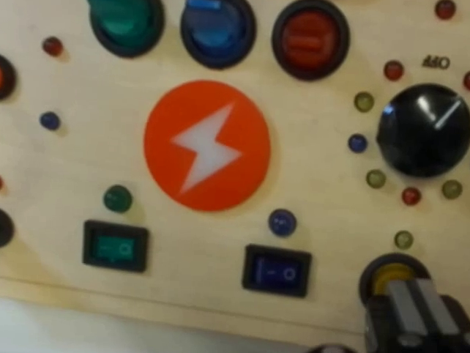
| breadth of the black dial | 2.6 centimetres |
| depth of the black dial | 14.9 centimetres |
